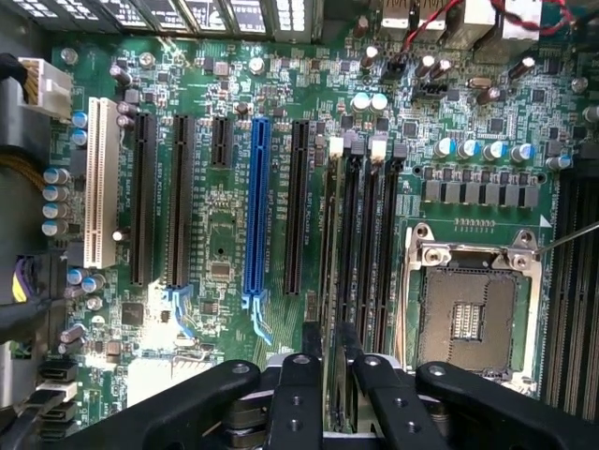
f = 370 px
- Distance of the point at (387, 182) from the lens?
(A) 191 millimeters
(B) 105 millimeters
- (A) 191 millimeters
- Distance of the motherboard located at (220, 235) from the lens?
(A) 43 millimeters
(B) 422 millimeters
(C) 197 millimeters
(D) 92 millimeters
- (C) 197 millimeters
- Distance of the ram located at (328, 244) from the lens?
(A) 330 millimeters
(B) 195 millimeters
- (B) 195 millimeters
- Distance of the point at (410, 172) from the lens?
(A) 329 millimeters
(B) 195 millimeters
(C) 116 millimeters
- (B) 195 millimeters
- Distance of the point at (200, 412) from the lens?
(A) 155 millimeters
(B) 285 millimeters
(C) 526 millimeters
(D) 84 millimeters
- (D) 84 millimeters
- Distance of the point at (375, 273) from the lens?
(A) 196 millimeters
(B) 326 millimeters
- (A) 196 millimeters
